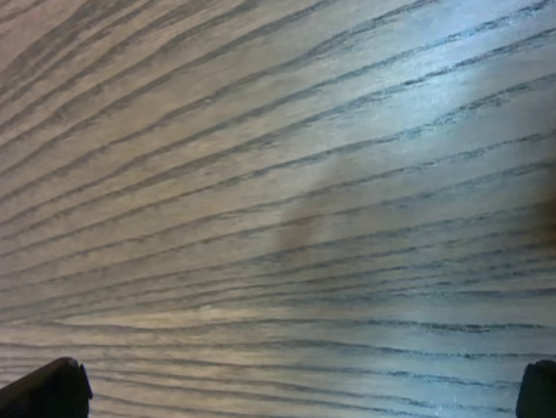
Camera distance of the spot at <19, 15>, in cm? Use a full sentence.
From the lens, the spot at <19, 15> is about 18.1cm away.
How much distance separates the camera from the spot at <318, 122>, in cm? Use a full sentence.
The estimated depth of the spot at <318, 122> from the camera is 13.8cm.
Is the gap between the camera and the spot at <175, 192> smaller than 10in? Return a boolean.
true
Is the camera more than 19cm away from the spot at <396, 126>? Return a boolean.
false
